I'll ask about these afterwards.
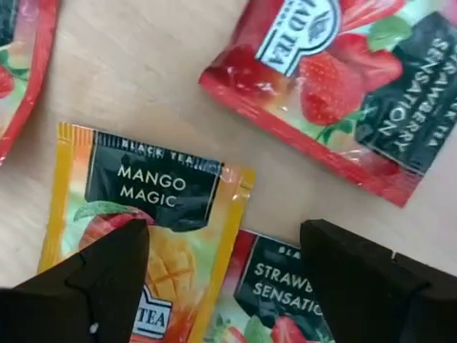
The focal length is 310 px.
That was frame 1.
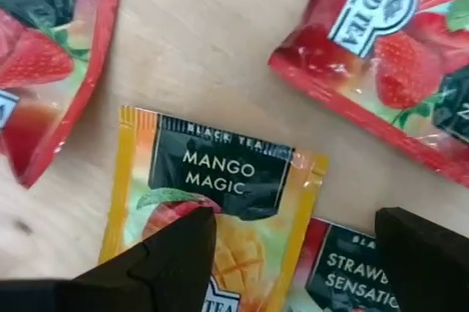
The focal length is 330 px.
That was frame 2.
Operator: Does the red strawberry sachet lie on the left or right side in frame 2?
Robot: right
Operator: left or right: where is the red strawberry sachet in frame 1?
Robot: right
